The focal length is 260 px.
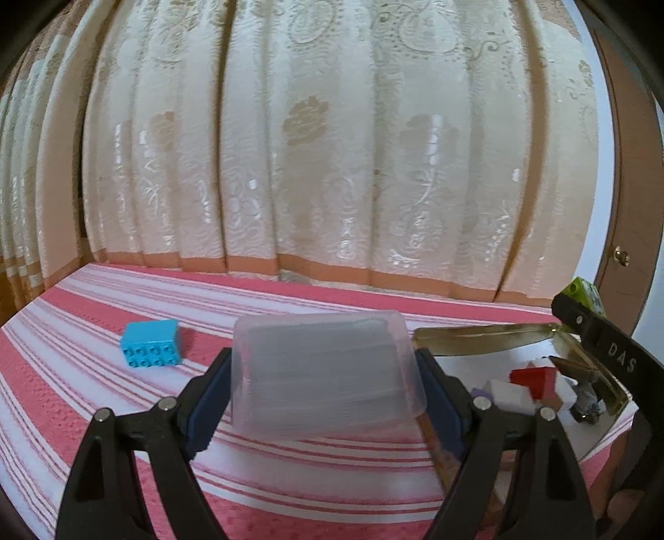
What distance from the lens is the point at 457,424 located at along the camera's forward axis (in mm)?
63

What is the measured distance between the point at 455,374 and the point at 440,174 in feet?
0.931

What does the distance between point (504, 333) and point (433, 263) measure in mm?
178

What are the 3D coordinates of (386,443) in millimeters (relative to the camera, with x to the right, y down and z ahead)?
(51, 130, 175)

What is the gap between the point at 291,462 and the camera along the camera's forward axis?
15.3cm

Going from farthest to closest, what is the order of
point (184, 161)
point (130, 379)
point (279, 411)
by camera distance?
point (184, 161) → point (130, 379) → point (279, 411)

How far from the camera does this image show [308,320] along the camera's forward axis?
115mm

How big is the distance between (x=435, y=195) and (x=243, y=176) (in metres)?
0.291

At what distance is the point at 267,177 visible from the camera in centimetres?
35.3

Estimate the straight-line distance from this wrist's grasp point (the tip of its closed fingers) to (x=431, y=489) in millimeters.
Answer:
144

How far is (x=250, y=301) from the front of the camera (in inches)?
14.04

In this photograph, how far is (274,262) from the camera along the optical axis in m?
0.413

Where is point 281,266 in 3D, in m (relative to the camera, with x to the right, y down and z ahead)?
(-0.077, -0.031, 0.445)

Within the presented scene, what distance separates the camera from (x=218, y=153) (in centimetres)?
32.3

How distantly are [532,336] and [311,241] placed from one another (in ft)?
1.256

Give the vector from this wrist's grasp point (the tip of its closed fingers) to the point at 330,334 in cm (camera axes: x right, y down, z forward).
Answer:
(0.3, -1.3, -1.9)

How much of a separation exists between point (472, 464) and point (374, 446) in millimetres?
153

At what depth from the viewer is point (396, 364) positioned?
0.103 metres

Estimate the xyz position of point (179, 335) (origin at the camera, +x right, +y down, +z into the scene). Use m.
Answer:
(-0.155, 0.054, 0.235)

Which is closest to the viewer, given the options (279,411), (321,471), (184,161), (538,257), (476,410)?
(476,410)

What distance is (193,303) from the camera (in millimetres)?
332

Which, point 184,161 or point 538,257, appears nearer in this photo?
point 184,161

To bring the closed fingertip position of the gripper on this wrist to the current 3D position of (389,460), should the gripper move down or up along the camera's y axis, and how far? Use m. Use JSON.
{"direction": "down", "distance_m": 0.103}

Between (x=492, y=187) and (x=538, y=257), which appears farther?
(x=538, y=257)

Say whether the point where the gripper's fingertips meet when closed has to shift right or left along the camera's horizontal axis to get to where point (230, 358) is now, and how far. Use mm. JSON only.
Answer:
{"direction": "left", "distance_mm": 40}

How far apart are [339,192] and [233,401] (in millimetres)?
326

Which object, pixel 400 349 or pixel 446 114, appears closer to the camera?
pixel 400 349
